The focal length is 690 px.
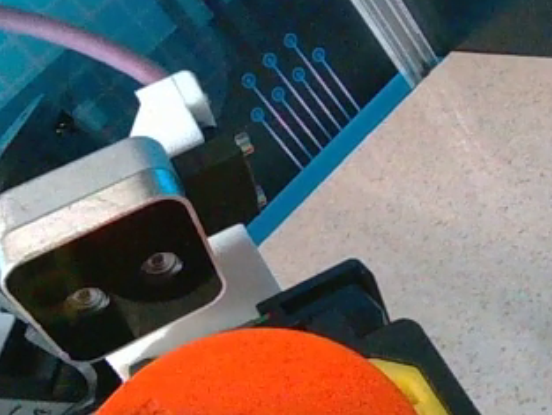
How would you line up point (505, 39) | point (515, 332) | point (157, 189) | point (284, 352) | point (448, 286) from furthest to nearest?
point (505, 39), point (448, 286), point (515, 332), point (157, 189), point (284, 352)

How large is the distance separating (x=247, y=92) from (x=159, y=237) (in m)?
0.71

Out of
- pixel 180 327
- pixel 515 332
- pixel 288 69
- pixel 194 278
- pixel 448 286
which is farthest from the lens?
pixel 288 69

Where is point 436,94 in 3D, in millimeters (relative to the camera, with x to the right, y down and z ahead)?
(191, -134, 810)

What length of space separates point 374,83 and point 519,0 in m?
0.27

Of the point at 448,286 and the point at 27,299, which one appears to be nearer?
the point at 27,299

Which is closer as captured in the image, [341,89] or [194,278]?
[194,278]

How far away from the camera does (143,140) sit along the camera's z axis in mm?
156

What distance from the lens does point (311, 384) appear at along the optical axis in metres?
0.09

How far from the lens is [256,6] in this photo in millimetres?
829

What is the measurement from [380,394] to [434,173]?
2.060 feet

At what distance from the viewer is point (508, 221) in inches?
22.62

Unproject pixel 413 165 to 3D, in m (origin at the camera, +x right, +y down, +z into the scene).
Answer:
(0.147, -0.045, 0.730)

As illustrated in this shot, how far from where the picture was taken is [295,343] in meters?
0.10

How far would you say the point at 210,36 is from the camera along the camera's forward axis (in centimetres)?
81.4

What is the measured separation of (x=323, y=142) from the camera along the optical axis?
2.989 ft

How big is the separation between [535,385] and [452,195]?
24.0 cm

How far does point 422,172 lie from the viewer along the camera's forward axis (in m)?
0.71

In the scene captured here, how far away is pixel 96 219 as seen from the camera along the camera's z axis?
0.465ft

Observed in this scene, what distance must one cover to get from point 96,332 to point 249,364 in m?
0.08

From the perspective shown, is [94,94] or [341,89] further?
[341,89]

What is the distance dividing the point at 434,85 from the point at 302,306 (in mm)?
679

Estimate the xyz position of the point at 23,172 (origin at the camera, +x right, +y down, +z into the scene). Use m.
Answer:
(-0.081, -0.011, 0.225)
